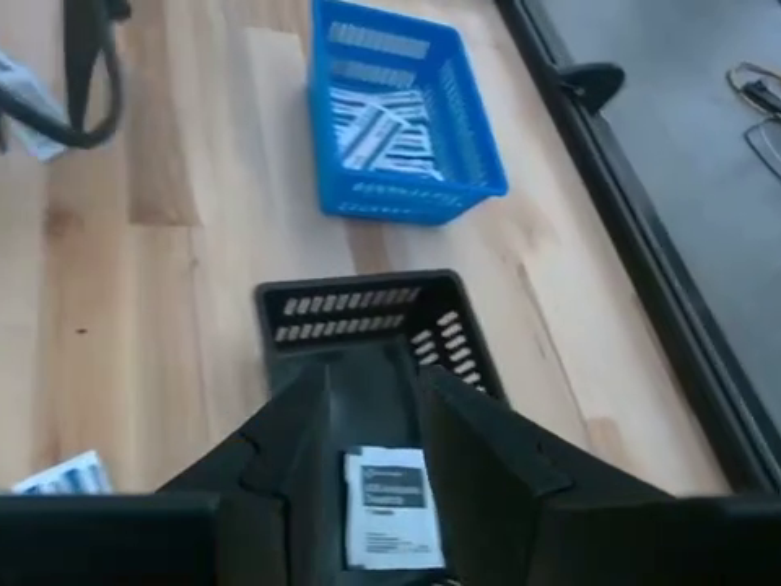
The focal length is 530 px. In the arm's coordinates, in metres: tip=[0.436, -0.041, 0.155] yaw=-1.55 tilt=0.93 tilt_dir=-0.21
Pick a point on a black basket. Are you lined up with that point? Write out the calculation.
Black basket: at (326, 316)
Spot straight below the gripper: (242, 507)
Offset right in the picture: about 0.030 m
Offset up in the picture: about 0.088 m
Picture right, in the arm's axes = (cos(yaw), sin(yaw)) = (cos(-1.55), sin(-1.55)) = (0.021, -1.000)
Picture up, in the arm's axes = (-sin(yaw), cos(yaw)) = (1.000, 0.021)
Move = offset right * picture right + offset up * picture up = 0.030 * (0.021, -1.000) + 0.088 * (1.000, 0.021) = (0.089, -0.028) m
Target = tip + move = (0.436, -0.041) + (0.089, -0.028) = (0.525, -0.069) m
Distance to move = sqrt(0.089^2 + (-0.028)^2) = 0.093 m
Lined up (within 0.02 m)? 0.093 >= 0.02, so no
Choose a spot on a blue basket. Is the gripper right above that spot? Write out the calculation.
Blue basket: at (383, 51)
Spot straight below the gripper: (242, 507)
Offset right in the picture: about 0.069 m
Offset up in the picture: about 0.311 m
Picture right, in the arm's axes = (cos(yaw), sin(yaw)) = (cos(-1.55), sin(-1.55)) = (0.021, -1.000)
Picture up, in the arm's axes = (-sin(yaw), cos(yaw)) = (1.000, 0.021)
Move = offset right * picture right + offset up * picture up = 0.069 * (0.021, -1.000) + 0.311 * (1.000, 0.021) = (0.312, -0.062) m
Target = tip + move = (0.436, -0.041) + (0.312, -0.062) = (0.748, -0.103) m
Distance to move = sqrt(0.312^2 + (-0.062)^2) = 0.318 m
Lined up (within 0.02 m)? 0.318 >= 0.02, so no
